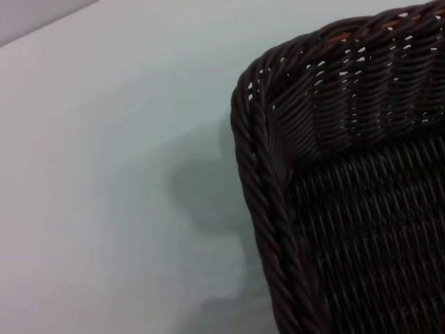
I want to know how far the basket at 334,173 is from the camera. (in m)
0.297 meters
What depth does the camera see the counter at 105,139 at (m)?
0.332 meters
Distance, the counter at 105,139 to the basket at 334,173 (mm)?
175 millimeters
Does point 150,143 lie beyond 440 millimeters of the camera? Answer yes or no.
no
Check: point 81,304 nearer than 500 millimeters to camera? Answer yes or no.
yes
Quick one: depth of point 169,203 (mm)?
308 millimeters
